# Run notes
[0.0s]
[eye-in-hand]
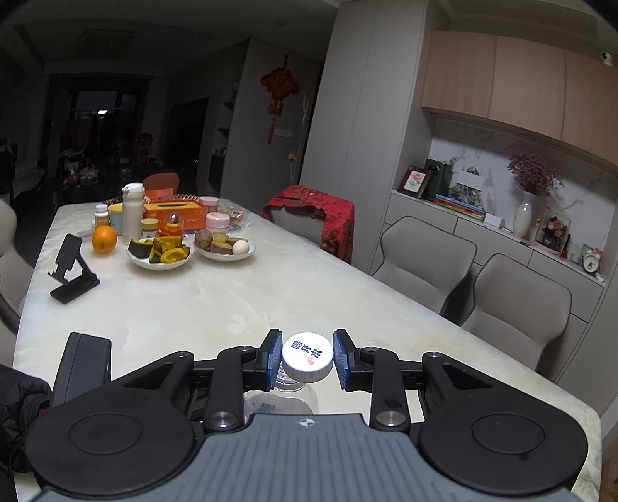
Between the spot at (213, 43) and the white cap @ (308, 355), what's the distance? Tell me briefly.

Looks like 4056 millimetres.

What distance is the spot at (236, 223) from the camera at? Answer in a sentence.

It's about 1023 millimetres away.

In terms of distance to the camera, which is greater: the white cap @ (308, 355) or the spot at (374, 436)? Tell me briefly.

The white cap @ (308, 355), by depth.

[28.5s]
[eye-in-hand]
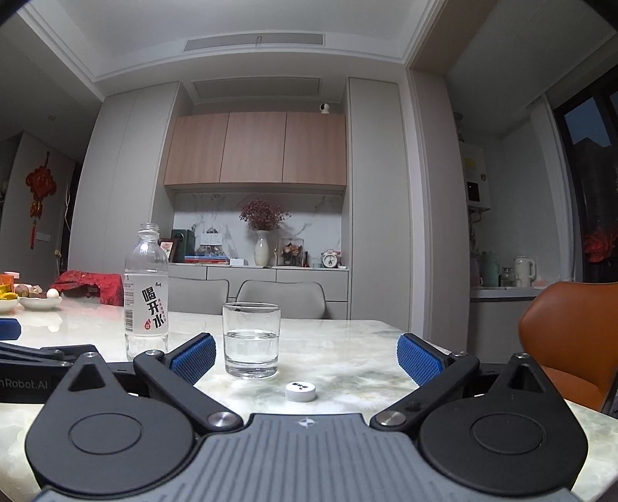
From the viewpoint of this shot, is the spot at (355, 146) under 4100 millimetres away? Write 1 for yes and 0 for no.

1

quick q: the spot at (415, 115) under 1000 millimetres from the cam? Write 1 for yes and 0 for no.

0

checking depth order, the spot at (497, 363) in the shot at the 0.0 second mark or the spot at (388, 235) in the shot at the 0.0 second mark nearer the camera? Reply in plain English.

The spot at (497, 363) in the shot at the 0.0 second mark, by the look of it.

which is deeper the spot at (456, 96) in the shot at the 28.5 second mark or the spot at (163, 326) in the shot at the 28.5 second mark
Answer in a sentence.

I think the spot at (456, 96) in the shot at the 28.5 second mark.

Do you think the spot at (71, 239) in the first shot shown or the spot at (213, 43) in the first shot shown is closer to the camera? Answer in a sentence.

The spot at (71, 239) in the first shot shown is closer to the camera.

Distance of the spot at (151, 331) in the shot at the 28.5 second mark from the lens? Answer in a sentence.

The depth is 306 millimetres.

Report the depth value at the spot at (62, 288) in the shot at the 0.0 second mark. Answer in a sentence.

That's 423 millimetres.

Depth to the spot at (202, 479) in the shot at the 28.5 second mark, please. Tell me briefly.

Somewhere near 41 millimetres.

